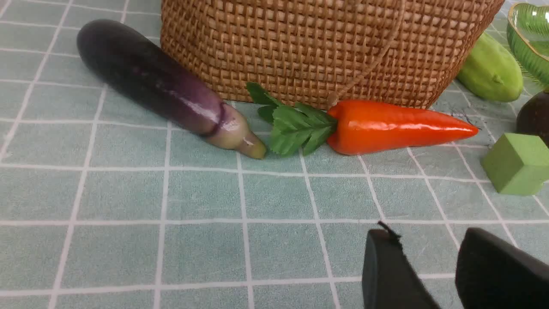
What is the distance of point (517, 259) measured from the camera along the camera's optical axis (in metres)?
0.095

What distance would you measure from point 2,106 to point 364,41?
0.266 meters

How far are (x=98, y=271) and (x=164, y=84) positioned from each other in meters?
0.142

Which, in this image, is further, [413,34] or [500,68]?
[500,68]

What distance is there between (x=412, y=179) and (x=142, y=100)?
0.741 ft

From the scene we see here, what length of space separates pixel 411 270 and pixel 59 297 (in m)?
0.180

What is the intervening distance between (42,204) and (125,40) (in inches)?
5.70

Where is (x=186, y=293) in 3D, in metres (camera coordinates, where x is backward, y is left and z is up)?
(-0.210, 0.049, -0.073)

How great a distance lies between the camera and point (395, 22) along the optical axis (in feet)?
0.912

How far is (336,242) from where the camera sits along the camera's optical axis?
0.258 meters

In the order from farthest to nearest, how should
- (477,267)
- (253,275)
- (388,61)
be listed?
(388,61)
(253,275)
(477,267)

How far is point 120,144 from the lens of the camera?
27.7 centimetres

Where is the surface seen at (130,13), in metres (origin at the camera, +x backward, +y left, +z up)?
(-0.409, 0.155, 0.153)

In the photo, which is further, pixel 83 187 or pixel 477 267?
pixel 83 187

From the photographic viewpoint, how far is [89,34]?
0.313 meters

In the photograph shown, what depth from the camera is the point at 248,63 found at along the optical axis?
308mm

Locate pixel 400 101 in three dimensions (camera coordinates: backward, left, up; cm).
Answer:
(-33.4, -10.6, 4.9)

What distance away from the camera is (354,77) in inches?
12.24

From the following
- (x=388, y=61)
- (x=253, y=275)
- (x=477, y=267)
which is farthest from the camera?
(x=388, y=61)

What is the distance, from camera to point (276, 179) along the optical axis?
287 mm

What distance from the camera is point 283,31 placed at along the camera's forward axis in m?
0.288

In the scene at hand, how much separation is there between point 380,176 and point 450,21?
0.125 m
